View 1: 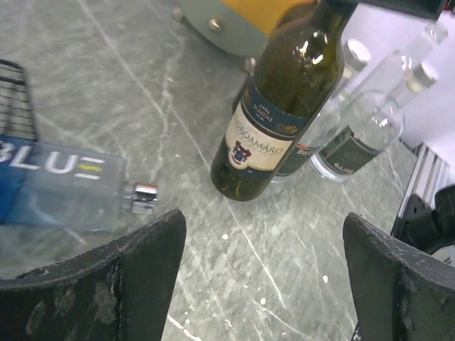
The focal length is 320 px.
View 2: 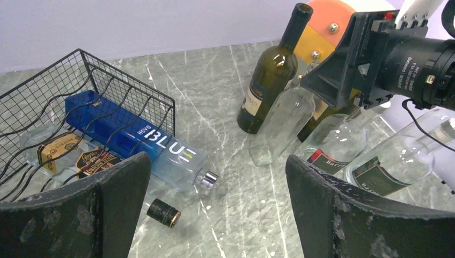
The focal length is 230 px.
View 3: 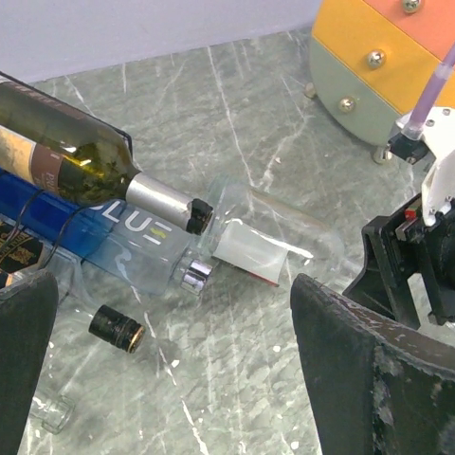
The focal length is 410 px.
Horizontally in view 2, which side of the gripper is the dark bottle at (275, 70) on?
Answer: right
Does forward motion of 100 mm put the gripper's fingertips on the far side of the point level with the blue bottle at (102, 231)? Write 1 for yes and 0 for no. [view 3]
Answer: 0
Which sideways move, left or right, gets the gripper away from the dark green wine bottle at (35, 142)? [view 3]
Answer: right
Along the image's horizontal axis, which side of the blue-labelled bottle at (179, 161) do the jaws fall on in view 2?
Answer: right
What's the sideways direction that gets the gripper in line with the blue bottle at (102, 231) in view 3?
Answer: left
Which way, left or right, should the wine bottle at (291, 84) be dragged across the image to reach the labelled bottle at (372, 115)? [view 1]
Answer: right
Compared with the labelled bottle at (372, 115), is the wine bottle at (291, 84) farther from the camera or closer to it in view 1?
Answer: closer
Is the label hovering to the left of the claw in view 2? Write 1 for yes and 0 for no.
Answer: 0
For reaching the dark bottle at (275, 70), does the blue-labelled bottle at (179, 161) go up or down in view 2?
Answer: up
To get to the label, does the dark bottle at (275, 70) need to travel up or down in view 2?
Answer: down
